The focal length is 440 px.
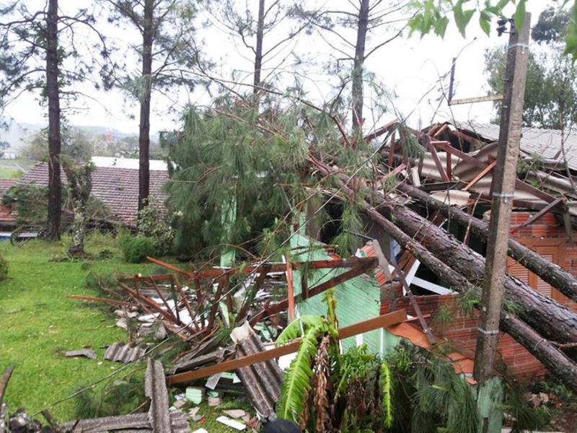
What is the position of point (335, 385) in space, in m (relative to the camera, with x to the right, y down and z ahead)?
(0.33, 1.18, 3.08)

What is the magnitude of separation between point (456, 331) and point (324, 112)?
2788mm

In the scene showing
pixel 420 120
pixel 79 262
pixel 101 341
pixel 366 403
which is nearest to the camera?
pixel 366 403

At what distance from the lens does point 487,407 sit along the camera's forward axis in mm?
2924

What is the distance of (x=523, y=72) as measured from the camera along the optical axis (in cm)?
242

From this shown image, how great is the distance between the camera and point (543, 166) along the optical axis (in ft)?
19.5

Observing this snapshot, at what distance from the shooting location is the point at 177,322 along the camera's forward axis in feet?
20.0

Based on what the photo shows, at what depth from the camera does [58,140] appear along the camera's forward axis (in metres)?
14.0

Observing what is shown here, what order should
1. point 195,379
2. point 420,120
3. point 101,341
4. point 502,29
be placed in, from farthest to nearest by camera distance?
point 101,341, point 195,379, point 420,120, point 502,29

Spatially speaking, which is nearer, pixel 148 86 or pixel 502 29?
pixel 502 29

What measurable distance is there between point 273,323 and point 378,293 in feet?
7.63

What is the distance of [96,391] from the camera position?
4.70 meters

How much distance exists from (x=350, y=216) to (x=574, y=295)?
2.00 m

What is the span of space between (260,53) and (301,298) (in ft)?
33.2

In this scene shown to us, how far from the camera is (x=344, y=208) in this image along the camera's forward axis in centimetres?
464

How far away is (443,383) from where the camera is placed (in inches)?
122

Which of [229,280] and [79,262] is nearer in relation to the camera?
[229,280]

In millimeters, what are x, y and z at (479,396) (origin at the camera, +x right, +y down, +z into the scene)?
(1261, 1189, 2891)

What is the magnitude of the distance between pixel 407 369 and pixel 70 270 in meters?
9.85

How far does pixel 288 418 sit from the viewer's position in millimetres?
2664

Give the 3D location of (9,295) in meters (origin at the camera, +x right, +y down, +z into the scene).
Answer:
(-5.52, 1.56, 8.66)

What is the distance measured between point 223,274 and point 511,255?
2.94m
